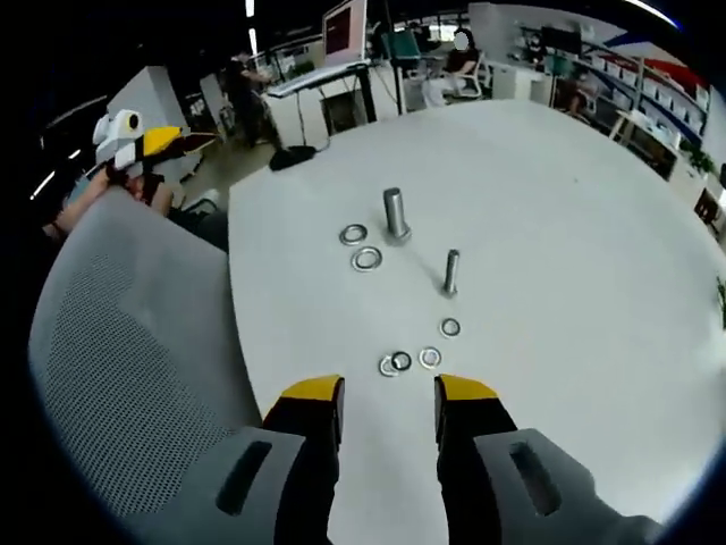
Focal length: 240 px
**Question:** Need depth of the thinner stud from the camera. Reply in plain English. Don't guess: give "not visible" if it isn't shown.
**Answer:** Looks like 19.8 centimeters.

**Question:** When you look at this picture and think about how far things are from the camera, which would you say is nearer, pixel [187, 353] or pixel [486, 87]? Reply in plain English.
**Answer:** The closer one is pixel [187, 353].

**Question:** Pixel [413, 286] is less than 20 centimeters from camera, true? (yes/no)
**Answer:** No.

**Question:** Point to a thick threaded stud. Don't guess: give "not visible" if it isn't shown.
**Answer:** [395, 215]

